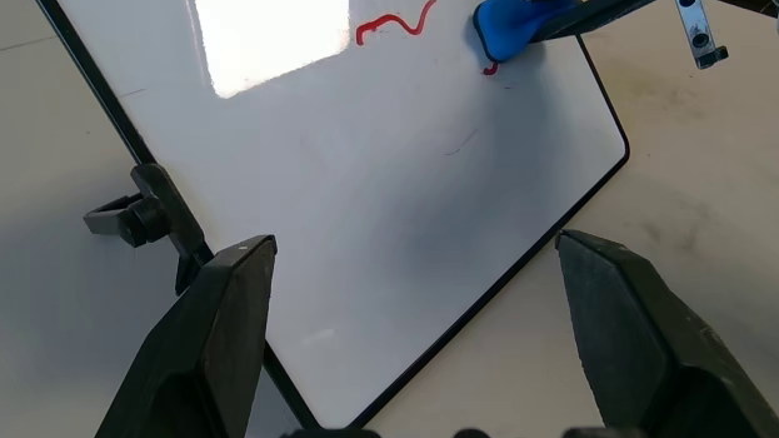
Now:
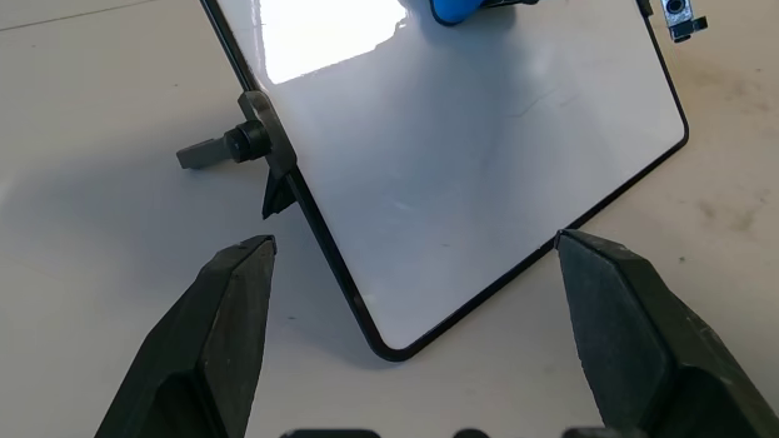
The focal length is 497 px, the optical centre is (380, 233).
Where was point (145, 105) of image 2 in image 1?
[53, 160]
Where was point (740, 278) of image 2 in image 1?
[690, 303]
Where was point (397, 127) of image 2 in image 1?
[319, 183]
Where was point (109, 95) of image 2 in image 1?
[11, 151]
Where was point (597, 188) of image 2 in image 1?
[541, 219]
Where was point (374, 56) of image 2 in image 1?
[288, 108]
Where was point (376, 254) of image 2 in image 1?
[306, 328]
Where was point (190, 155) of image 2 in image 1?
[99, 222]
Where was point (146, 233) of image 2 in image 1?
[53, 314]
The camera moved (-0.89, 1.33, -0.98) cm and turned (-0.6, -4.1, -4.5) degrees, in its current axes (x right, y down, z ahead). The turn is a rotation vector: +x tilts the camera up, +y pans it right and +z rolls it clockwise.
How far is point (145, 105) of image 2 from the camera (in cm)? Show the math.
Match in image 1: (53, 160)
Lens distortion: small
Corrected for the turn = (53, 160) rotated by (0.6, 4.1, 4.5) degrees = (108, 135)
Disparity in x = 108 − 145 = -37 px
Pixels from centre = 108 − 380 = -272 px
Depth = (focal length × move right − pixels from centre × move ahead) ÷ disparity = (497 × (-0.89) − (-272) × (-0.98)) ÷ (-37) = (-442.33 − 266.56) ÷ (-37) = -708.89 ÷ (-37) = 19.2 cm
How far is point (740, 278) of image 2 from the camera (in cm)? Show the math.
Match in image 1: (690, 303)
Lens distortion: small
Corrected for the turn = (690, 303) rotated by (0.6, 4.1, 4.5) degrees = (734, 328)
Disparity in y = 328 − 278 = 50 px
Pixels from centre = 328 − 233 = 95 px
Depth = (focal length × move down − pixels from centre × move ahead) ÷ disparity = (497 × 1.33 − 95 × (-0.98)) ÷ 50 = (661.01 − (-93.1)) ÷ 50 = 754.11 ÷ 50 = 15.1 cm
